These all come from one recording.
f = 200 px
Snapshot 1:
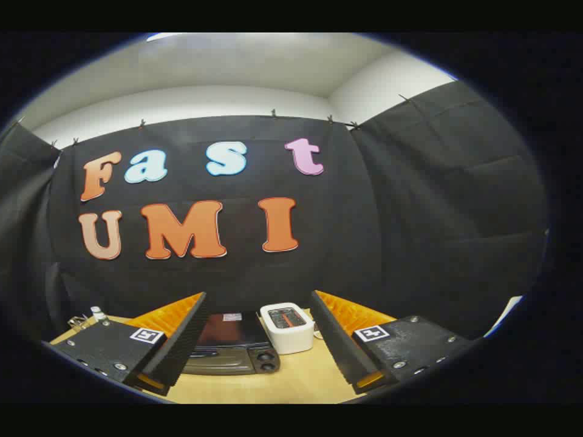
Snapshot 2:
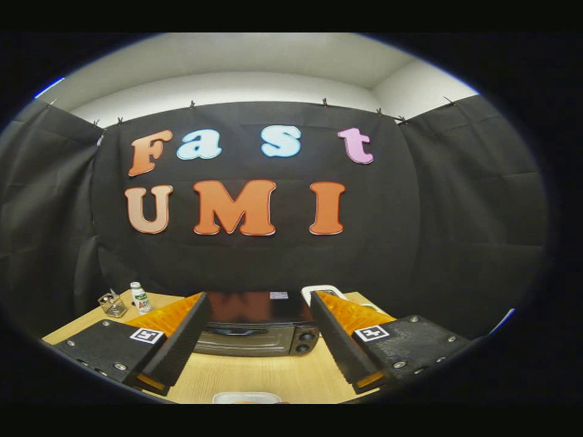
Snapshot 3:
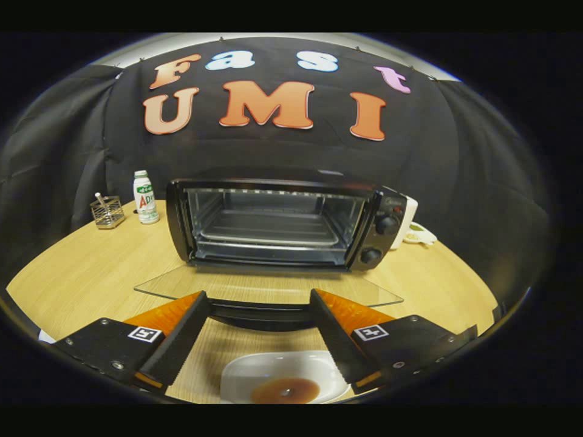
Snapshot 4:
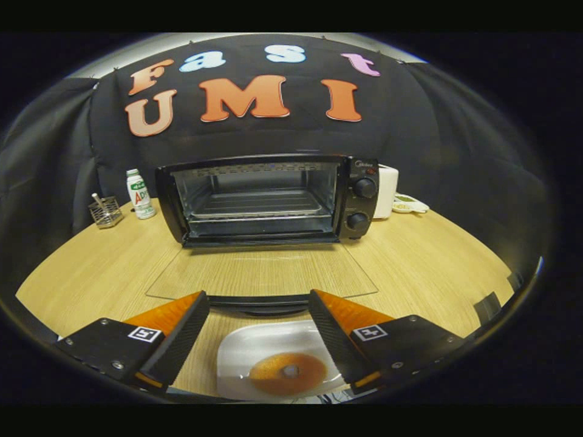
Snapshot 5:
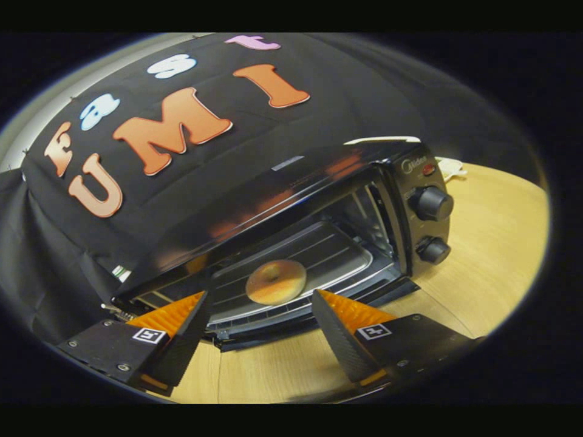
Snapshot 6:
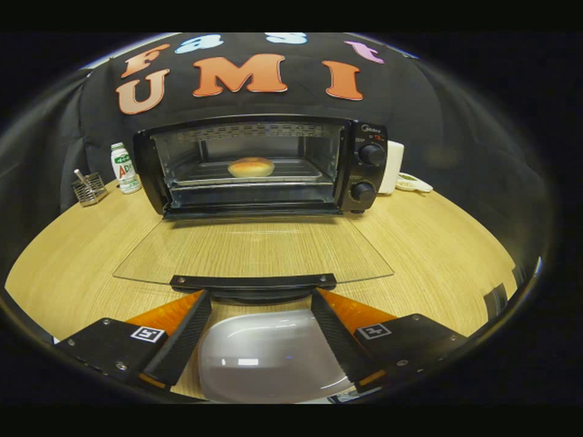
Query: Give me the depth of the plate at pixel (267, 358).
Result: 11.4 centimetres
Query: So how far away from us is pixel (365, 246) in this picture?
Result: 26.3 centimetres
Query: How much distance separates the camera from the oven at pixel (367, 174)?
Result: 27.5 centimetres
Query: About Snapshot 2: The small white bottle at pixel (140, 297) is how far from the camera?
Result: 48.1 centimetres
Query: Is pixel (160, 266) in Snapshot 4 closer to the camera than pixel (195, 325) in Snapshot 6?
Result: no
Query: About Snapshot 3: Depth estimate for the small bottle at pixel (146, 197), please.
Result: 45.6 centimetres
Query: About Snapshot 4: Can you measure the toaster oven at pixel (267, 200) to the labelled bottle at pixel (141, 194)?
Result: 40.4 centimetres
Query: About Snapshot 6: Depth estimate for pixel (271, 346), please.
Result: 12.6 centimetres
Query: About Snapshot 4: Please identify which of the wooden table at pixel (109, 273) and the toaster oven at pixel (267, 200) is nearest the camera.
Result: the wooden table
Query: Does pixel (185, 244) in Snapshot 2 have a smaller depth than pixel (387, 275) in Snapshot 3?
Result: no
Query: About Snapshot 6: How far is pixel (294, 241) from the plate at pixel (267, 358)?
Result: 17.6 centimetres
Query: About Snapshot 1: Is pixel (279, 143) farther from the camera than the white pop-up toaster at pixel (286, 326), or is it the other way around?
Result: pixel (279, 143)
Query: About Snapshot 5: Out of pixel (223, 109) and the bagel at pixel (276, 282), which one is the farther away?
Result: pixel (223, 109)
